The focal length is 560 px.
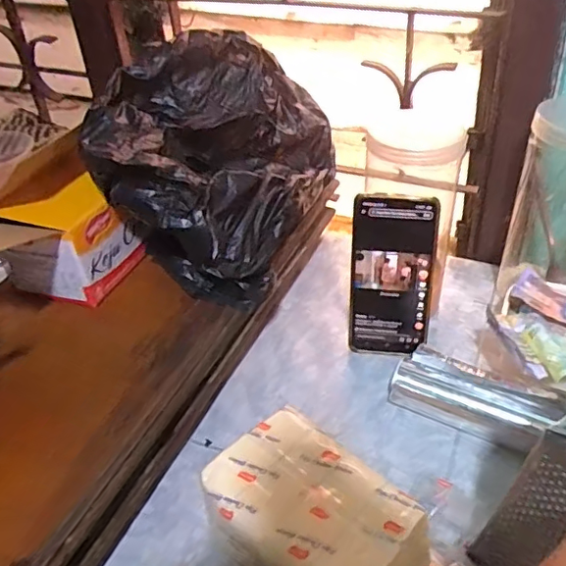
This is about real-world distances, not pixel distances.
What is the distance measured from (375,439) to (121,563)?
0.217m

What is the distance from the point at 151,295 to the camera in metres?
0.535

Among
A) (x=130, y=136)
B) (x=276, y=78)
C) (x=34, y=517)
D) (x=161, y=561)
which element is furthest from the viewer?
(x=276, y=78)

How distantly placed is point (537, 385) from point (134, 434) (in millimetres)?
315

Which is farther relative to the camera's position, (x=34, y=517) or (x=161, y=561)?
(x=161, y=561)

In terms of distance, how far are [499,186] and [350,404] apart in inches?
12.23

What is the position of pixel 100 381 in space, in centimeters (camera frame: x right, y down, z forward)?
(-14.2, 7.6, 45.3)

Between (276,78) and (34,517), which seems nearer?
(34,517)

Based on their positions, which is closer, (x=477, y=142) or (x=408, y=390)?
(x=408, y=390)

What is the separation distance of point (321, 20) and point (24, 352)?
0.497m

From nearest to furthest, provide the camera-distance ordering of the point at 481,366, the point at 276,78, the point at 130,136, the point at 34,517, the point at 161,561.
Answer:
the point at 34,517, the point at 161,561, the point at 130,136, the point at 481,366, the point at 276,78

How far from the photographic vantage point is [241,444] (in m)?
0.405

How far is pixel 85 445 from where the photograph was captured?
0.406m

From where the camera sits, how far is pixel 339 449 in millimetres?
398

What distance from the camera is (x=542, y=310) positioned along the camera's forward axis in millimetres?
513

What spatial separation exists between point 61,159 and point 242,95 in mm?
181

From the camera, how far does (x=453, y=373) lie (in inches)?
19.90

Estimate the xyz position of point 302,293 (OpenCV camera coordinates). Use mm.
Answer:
(23, 12, 644)

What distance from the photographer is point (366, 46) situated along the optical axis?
0.657m

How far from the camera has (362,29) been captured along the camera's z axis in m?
0.651

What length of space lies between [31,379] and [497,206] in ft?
1.687

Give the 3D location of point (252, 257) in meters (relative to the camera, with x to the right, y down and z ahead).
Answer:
(-0.027, -0.024, 0.511)

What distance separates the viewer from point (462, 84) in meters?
0.628
